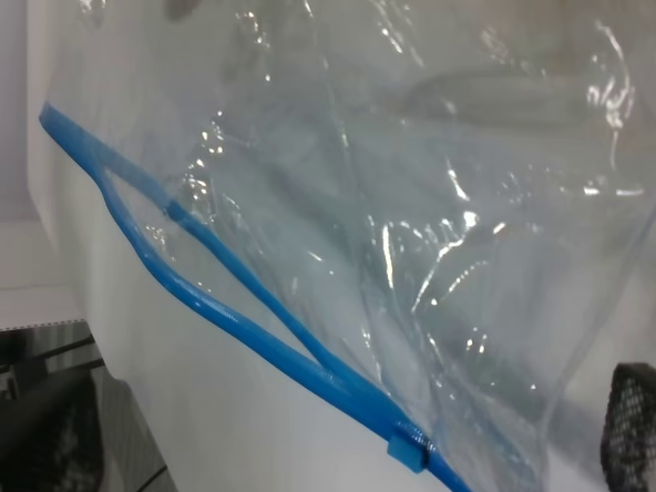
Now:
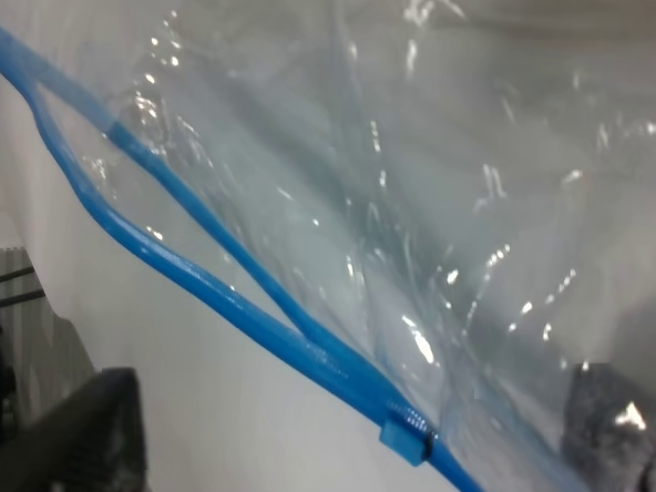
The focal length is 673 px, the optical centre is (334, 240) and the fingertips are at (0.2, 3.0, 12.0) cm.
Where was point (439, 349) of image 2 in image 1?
[423, 367]
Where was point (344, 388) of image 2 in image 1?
[358, 408]
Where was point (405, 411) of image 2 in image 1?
[408, 428]
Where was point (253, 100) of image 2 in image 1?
[283, 179]
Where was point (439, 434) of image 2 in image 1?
[433, 444]
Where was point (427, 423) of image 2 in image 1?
[423, 435]
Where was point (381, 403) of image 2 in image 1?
[389, 422]
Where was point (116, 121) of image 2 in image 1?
[173, 198]
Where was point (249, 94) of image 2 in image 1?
[280, 175]
